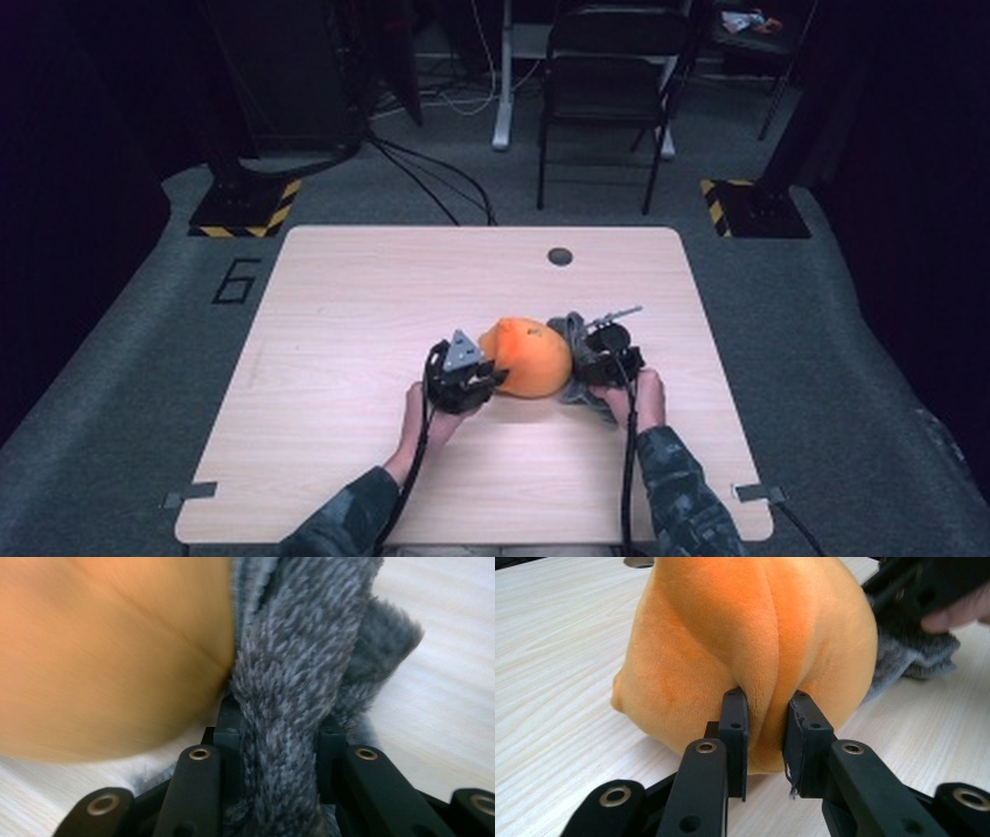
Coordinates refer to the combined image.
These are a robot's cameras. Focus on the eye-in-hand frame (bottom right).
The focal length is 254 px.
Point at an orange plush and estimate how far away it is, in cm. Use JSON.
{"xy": [752, 632], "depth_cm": 10.0}
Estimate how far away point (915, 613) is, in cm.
16.2
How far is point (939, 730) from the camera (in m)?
0.184
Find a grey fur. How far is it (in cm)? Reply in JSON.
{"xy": [904, 654], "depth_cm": 18.0}
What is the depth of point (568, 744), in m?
0.161
